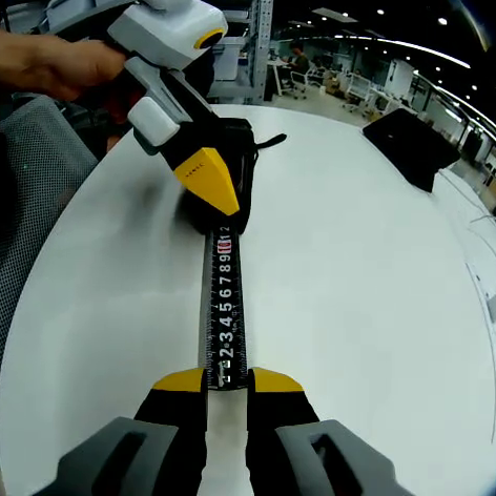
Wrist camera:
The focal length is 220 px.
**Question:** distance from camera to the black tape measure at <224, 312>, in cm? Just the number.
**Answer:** 12.8

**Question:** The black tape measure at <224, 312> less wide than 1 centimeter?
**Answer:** no

